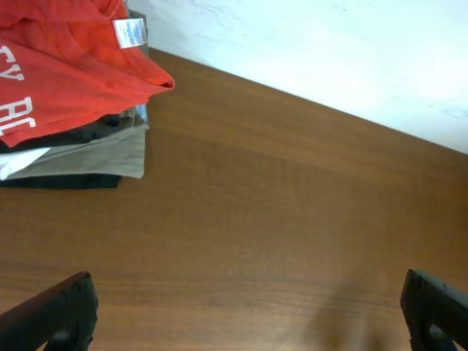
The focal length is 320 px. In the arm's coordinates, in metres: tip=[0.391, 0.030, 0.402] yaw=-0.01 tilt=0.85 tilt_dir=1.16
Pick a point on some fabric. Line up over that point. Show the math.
Fabric: at (78, 181)
Where the gripper would land: (133, 277)
Error right in the image ≈ -0.089 m
Error up in the image ≈ 0.127 m
Image right, in the arm's axes = (cos(yaw), sin(yaw)) = (cos(-0.01), sin(-0.01)) = (1.000, -0.010)
Image up, in the arm's axes = (-sin(yaw), cos(yaw)) = (0.010, 1.000)
Move = error right · image right + error up · image up = -0.089 · (1.000, -0.010) + 0.127 · (0.010, 1.000) = (-0.088, 0.128) m
Goal = tip + move = (0.391, 0.030) + (-0.088, 0.128) = (0.303, 0.158) m
Length of the move = √((-0.088)² + 0.128²) = 0.155 m
Already lined up (within 0.02 m)? 0.155 ≥ 0.02, so no
